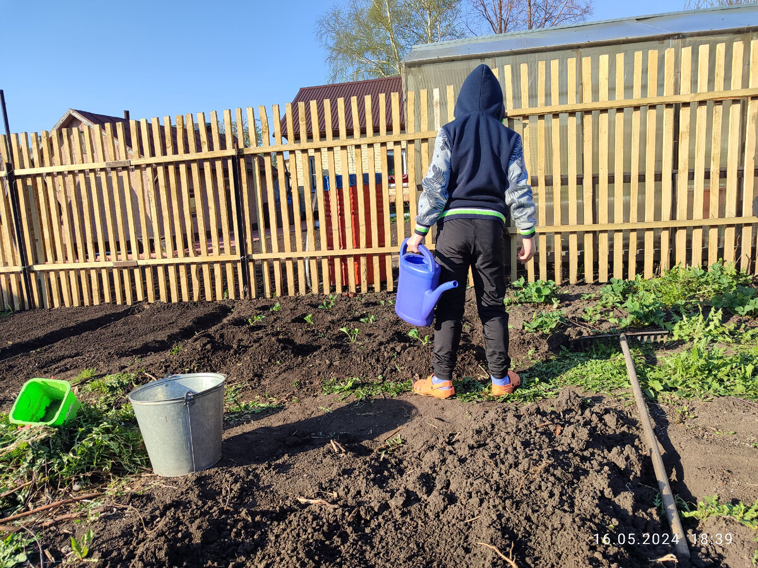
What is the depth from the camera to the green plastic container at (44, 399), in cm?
256.6
